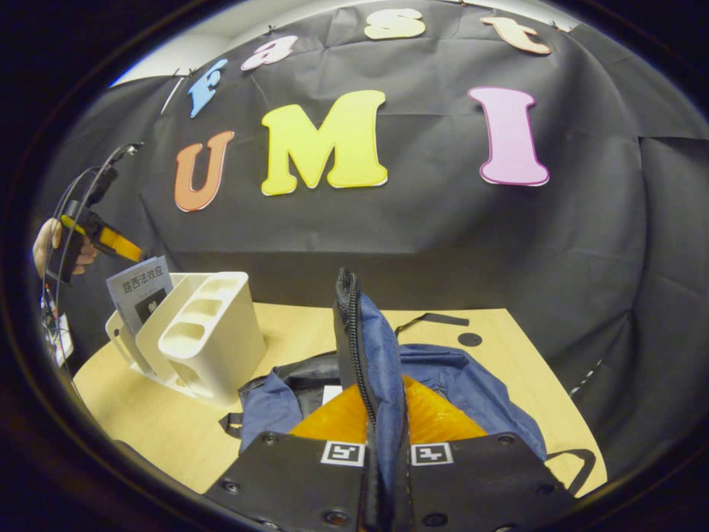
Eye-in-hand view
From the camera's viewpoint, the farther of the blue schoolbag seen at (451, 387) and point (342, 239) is point (342, 239).
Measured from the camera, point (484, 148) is 43.0 cm away.
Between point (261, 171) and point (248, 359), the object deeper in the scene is point (261, 171).
